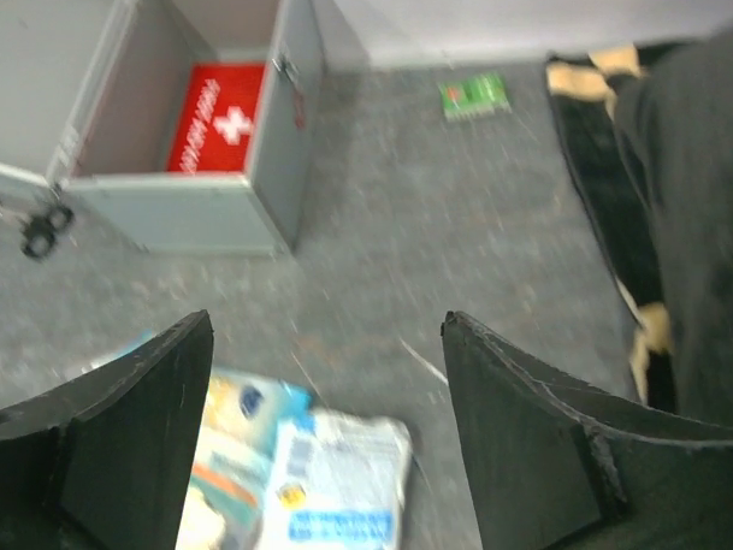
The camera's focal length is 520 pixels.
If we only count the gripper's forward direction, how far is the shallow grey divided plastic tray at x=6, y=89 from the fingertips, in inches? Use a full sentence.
To be level with the shallow grey divided plastic tray at x=6, y=89, the gripper must still advance 12 inches.

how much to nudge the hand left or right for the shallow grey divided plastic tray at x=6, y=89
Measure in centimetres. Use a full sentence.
The lateral move that lines the hand up with the shallow grey divided plastic tray at x=6, y=89 is 28 centimetres left.

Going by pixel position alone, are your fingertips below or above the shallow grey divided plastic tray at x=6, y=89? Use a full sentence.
The fingertips appear below the shallow grey divided plastic tray at x=6, y=89 in the picture.

